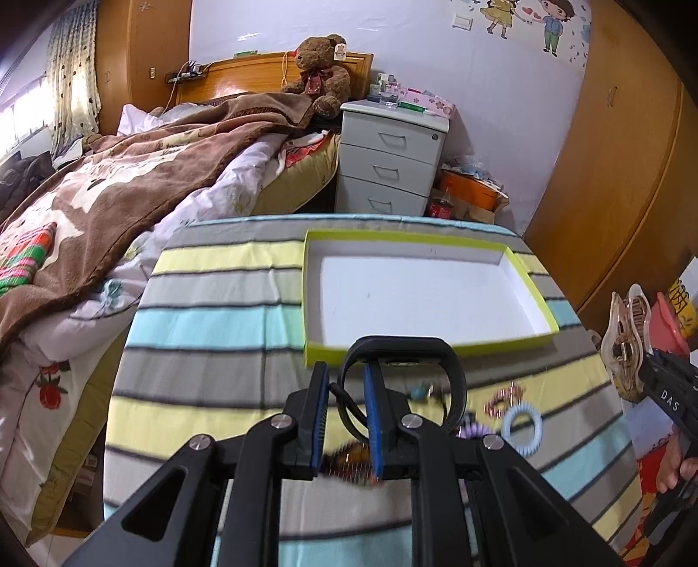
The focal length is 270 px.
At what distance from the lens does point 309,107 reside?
0.891 meters

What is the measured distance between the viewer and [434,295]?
0.936 feet

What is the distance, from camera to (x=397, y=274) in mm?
301

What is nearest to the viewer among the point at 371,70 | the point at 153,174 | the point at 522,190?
the point at 153,174

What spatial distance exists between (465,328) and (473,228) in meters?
0.223

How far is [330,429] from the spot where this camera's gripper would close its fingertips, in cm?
8.2

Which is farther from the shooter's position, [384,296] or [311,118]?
[311,118]

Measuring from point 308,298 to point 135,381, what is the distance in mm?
190

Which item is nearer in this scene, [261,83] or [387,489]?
[387,489]

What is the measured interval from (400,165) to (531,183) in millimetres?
816

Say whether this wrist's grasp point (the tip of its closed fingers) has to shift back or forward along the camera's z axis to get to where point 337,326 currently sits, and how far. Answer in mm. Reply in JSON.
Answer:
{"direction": "forward", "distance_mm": 114}

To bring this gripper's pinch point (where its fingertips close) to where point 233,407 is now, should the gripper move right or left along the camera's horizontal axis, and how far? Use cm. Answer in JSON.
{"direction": "left", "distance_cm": 8.6}

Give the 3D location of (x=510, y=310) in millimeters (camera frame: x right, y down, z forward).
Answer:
(203, 13, 285)

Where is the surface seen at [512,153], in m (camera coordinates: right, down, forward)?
(0.857, -0.754, 1.027)

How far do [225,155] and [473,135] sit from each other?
115.5 centimetres

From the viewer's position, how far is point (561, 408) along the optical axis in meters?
0.200

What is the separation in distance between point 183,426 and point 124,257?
0.366m

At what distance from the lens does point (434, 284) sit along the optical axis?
297 mm

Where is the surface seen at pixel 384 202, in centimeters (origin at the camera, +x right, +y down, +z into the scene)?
(15.9, -40.2, 104.2)

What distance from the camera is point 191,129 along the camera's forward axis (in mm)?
829

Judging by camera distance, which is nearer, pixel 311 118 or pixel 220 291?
pixel 220 291

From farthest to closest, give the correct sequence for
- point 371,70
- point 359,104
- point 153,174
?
point 371,70, point 359,104, point 153,174

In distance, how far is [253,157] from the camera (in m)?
0.618

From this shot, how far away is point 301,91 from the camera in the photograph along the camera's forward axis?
0.905 meters

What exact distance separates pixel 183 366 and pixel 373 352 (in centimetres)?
17.5

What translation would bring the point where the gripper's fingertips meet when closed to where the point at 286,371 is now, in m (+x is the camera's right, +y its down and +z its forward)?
(-0.048, 0.024, 0.081)

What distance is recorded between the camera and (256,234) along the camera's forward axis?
1.070 feet
